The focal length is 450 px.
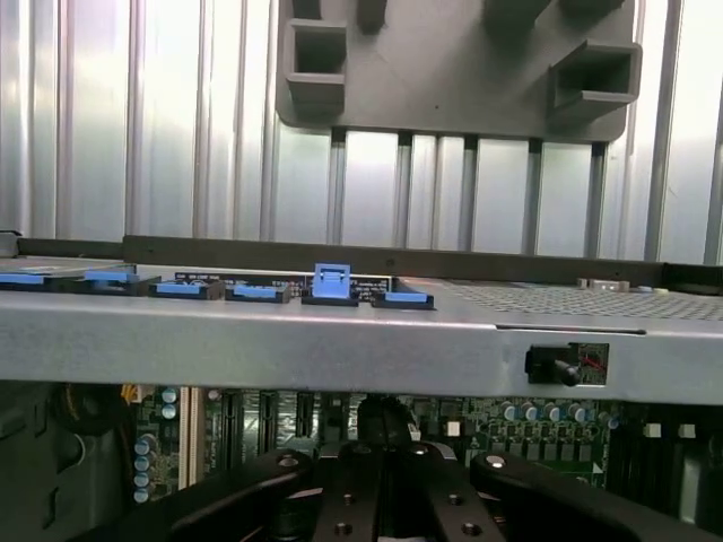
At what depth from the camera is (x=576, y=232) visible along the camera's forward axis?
273 millimetres

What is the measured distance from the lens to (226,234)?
0.261 metres

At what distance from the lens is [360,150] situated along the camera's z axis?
26.4 centimetres

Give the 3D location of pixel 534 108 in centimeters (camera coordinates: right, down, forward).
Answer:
(10.3, -9.9, 26.2)

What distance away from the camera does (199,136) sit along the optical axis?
25.8 centimetres

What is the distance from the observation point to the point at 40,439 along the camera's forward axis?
0.594 feet

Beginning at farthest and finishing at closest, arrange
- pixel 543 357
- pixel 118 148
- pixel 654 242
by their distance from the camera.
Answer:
pixel 654 242, pixel 118 148, pixel 543 357

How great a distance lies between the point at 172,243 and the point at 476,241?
0.177m

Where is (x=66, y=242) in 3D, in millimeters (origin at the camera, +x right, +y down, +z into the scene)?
(-170, -20, 254)

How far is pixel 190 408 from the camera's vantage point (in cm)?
24.0

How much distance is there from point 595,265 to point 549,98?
10.2cm

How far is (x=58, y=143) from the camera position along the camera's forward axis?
253 millimetres

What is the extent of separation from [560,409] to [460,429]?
0.214 feet

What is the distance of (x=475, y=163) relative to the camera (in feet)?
0.884

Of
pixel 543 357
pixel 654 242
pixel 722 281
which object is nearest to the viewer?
pixel 543 357

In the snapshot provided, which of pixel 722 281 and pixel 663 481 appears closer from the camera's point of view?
pixel 722 281

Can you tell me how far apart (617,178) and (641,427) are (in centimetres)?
14.8

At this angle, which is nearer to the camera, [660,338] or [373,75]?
[660,338]

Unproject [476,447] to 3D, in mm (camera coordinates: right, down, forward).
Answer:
(67, 100, 257)

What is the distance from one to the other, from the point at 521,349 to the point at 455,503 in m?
0.036

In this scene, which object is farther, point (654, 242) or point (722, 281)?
point (654, 242)

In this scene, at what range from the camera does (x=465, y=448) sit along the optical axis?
0.835 ft

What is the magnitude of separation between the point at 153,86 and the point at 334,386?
23.5cm
